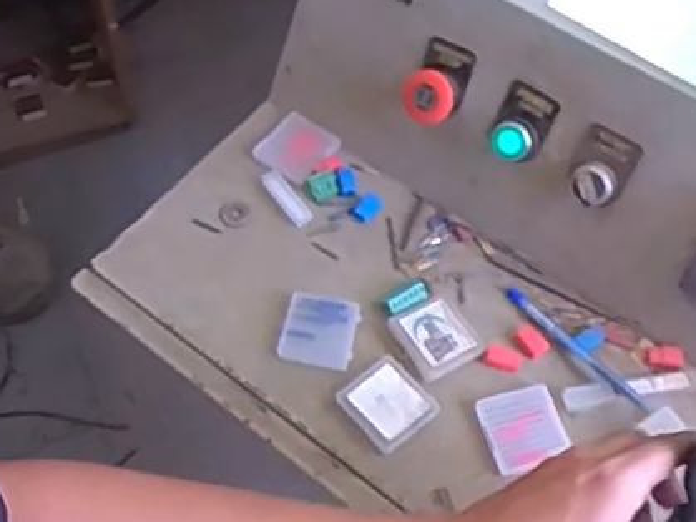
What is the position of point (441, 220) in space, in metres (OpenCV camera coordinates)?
(0.073, -0.032, 0.754)

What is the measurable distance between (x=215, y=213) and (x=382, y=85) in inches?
6.58

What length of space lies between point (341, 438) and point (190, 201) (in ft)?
0.759

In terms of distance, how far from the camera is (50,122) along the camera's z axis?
6.346ft

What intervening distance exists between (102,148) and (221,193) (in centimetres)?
127.9

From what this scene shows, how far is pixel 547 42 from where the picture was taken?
67.0 centimetres

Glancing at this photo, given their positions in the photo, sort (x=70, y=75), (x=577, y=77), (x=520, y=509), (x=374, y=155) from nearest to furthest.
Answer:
(x=520, y=509)
(x=577, y=77)
(x=374, y=155)
(x=70, y=75)

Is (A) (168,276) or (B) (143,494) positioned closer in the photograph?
(B) (143,494)

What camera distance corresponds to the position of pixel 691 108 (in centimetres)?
63.8

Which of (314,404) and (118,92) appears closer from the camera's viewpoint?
(314,404)

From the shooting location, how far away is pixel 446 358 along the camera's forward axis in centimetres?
68.0

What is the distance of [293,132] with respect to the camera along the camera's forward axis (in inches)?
31.03

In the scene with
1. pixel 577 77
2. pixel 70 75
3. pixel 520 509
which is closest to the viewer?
pixel 520 509

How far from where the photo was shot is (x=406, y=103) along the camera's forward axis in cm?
71.5

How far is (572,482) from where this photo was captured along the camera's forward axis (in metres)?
0.461

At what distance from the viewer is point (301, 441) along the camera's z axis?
2.189ft

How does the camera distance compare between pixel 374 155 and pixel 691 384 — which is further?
pixel 374 155

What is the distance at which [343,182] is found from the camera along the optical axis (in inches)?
30.07

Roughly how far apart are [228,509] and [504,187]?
0.358m

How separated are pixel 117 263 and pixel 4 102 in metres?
1.394

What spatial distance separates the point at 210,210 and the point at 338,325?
0.487 ft

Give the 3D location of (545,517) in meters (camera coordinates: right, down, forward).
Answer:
(0.093, 0.121, 0.452)

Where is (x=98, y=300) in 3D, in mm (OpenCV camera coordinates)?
(-190, 30, 717)
